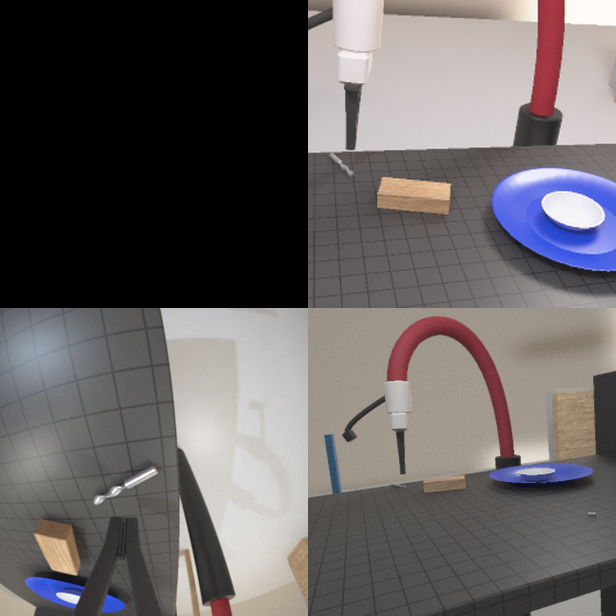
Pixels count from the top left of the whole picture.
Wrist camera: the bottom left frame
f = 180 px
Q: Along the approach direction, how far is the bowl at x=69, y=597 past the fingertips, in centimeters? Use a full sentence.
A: Counting only the direction the gripper points, the bowl at x=69, y=597 is ahead of the jaw tips by 0.7 cm.
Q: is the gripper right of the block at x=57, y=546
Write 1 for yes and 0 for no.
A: 1
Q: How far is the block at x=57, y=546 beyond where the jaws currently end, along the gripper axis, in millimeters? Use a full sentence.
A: To be level with the block at x=57, y=546, the gripper must still advance 7 mm.
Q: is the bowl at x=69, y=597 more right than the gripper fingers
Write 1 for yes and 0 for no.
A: 0
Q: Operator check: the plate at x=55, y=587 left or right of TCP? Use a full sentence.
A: To bring the tool in line with the plate at x=55, y=587, nudge it left.
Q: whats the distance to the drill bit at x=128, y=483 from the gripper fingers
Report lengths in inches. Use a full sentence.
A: Measured at the fingertips, my distance to the drill bit at x=128, y=483 is 1.3 in.
